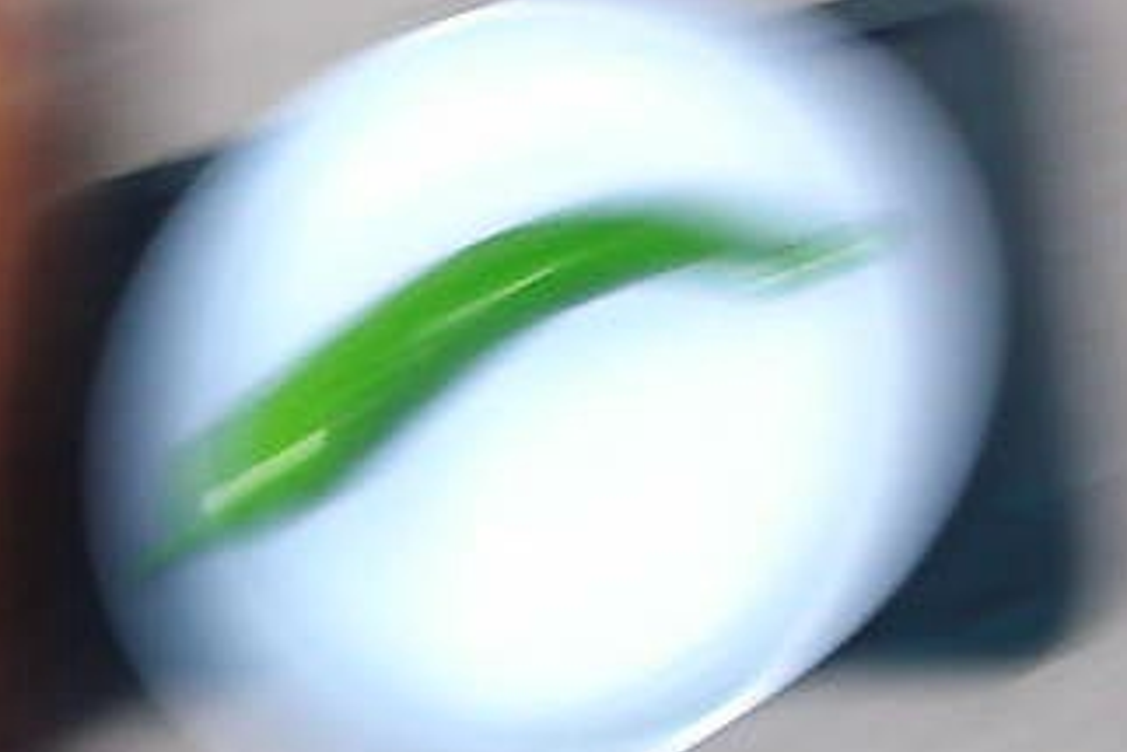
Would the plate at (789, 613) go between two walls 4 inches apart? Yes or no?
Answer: no
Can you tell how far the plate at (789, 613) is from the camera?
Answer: 0.341 metres
